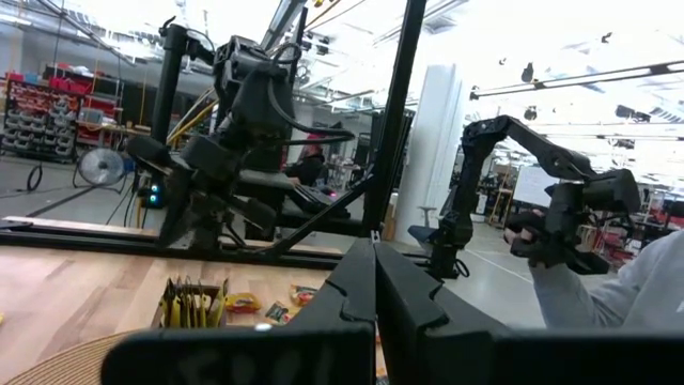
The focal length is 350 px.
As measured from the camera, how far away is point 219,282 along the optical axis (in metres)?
0.61

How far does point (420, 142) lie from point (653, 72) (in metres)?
2.65

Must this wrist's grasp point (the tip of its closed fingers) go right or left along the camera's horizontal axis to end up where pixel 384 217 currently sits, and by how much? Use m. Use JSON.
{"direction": "right", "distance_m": 0.084}

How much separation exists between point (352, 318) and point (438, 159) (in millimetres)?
3549

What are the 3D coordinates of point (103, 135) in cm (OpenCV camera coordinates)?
(-270.1, -67.0, 382.7)

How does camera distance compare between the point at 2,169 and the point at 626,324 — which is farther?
the point at 2,169

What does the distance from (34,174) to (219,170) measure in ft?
13.98

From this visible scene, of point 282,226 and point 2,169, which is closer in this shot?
point 282,226

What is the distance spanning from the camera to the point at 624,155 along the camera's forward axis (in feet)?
14.17

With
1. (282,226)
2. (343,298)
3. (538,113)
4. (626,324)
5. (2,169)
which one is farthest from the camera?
(538,113)

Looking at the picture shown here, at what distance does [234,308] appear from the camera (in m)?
0.52

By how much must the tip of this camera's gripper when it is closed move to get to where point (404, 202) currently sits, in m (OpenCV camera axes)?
(0.603, 0.057, 3.463)

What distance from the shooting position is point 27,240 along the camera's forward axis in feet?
1.94

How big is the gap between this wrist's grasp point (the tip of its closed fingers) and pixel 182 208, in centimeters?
34.6

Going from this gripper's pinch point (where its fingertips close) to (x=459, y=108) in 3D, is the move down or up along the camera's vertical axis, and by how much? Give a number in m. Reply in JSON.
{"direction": "up", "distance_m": 0.893}

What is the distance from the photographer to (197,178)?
1.286 feet

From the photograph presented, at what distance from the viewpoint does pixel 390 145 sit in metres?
0.78

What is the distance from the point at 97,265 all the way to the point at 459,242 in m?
0.76

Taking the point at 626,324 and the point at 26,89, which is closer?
the point at 626,324

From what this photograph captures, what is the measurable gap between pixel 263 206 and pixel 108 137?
4.31m

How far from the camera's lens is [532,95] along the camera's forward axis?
4439 millimetres

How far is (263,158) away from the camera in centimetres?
117.6

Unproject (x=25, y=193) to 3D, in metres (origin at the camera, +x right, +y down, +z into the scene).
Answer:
(-2.727, -0.019, 2.919)

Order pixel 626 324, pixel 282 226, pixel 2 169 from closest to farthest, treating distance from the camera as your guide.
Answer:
pixel 626 324 < pixel 282 226 < pixel 2 169

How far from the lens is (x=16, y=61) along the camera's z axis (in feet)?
12.26

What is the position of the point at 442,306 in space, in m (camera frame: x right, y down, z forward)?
(0.019, 0.021, 0.066)

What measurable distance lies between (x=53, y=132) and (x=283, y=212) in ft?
13.03
